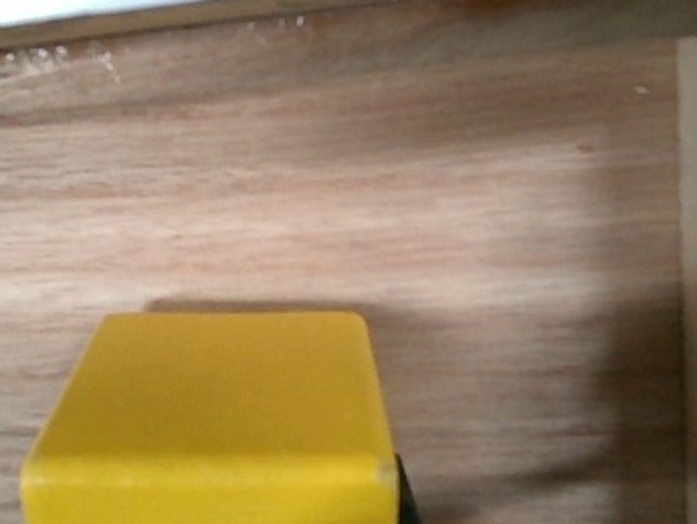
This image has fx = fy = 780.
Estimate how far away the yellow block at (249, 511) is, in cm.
9.9
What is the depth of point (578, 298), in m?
0.146
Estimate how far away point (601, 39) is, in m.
0.104
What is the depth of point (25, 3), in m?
0.075
